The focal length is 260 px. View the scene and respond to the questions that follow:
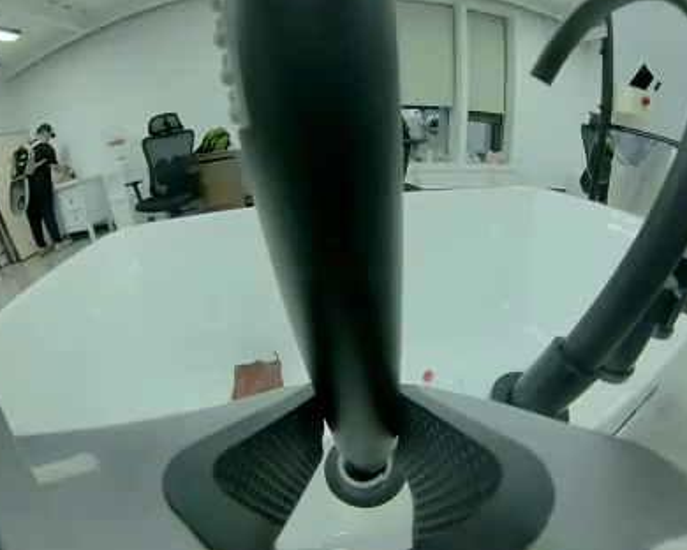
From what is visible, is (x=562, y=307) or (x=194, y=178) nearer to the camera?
(x=562, y=307)

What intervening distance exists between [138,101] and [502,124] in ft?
15.522

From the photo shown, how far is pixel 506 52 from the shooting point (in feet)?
8.059

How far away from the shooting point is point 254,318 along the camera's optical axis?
0.784 meters

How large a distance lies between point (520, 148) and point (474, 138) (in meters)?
0.674

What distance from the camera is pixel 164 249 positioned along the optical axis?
0.685 m

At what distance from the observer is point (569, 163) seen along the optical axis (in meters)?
2.990

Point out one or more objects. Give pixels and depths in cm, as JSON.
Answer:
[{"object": "white bathtub", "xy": [157, 291], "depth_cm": 69.9}]

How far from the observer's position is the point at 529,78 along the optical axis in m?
2.497

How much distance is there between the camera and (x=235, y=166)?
8.042 ft

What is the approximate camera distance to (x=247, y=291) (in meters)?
0.766

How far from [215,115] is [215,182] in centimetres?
95.0

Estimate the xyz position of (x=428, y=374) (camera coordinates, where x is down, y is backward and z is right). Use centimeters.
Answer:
(30.2, -75.1, 25.2)

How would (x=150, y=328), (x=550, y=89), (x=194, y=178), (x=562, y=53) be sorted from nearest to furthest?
(x=562, y=53), (x=150, y=328), (x=194, y=178), (x=550, y=89)

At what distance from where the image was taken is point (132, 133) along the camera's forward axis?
8.309ft

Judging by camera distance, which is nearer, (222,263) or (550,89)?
(222,263)

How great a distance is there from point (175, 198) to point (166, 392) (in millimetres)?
1809

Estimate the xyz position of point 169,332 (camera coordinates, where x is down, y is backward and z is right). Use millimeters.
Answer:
(175, -723, -517)
